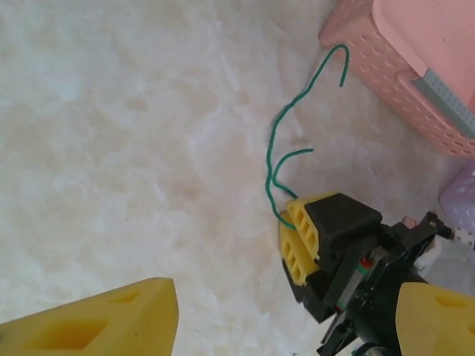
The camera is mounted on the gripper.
Check the distance from my fingertips to the pink basket at [459, 9]. Give it in cm. -> Around 42.5 cm
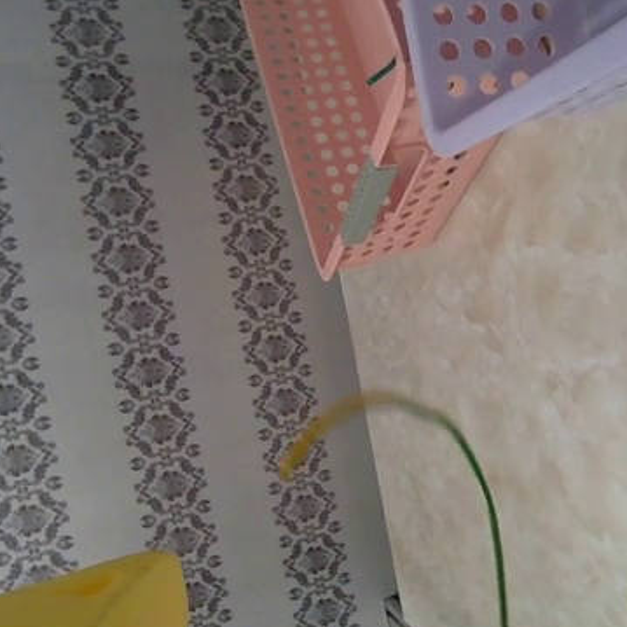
Check the distance from my fingertips to the perforated lilac plastic basket at [551, 4]. Give it in cm. -> Around 27.4 cm
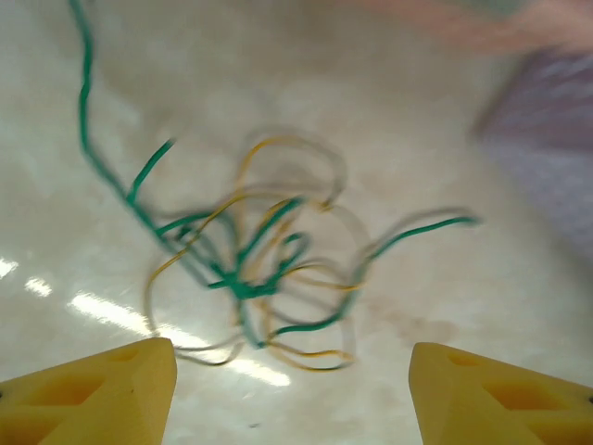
Check the distance from my fingertips to the pink basket at [561, 23]. Give it in cm. -> Around 12.8 cm
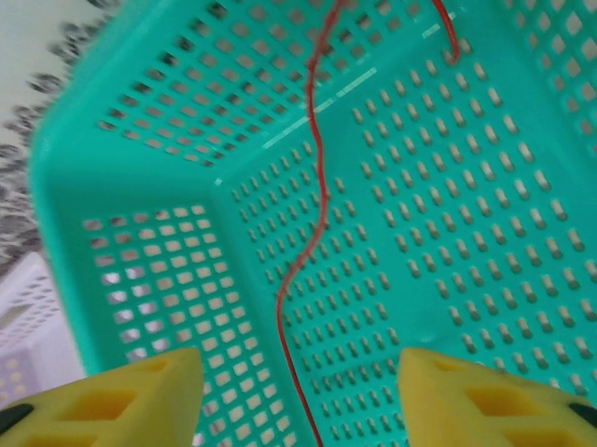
Check the distance from my fingertips to the teal basket at [174, 182]. Give it in cm. -> Around 17.5 cm
